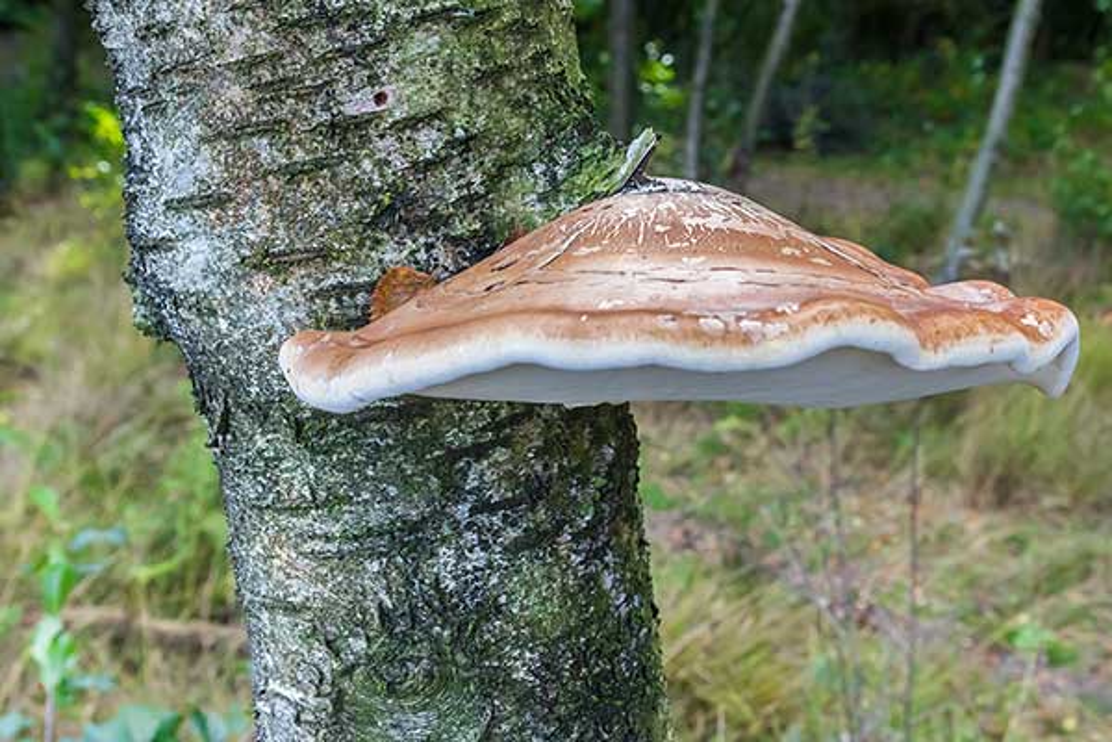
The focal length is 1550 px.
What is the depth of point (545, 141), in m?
0.57
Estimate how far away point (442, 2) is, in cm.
55.6
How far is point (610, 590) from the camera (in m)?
0.62
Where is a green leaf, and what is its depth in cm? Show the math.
Pixel: (52, 652)
Opposite edges: (49, 616), (56, 690)
Size in pixels = √((56 − 49)² + (690 − 616)²) = 74 px
Physical size ≈ 4.6 cm
Distance from the camera = focal length × physical size ÷ size in pixels = 1550 × 4.6 ÷ 74 = 96.4 cm
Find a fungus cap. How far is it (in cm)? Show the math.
Pixel: (686, 319)
Opposite edges: (286, 342), (1070, 314)
Size in pixels = √((1070 − 286)² + (342 − 314)²) = 784 px
Physical size ≈ 23.7 cm
Distance from the camera = focal length × physical size ÷ size in pixels = 1550 × 23.7 ÷ 784 = 46.9 cm
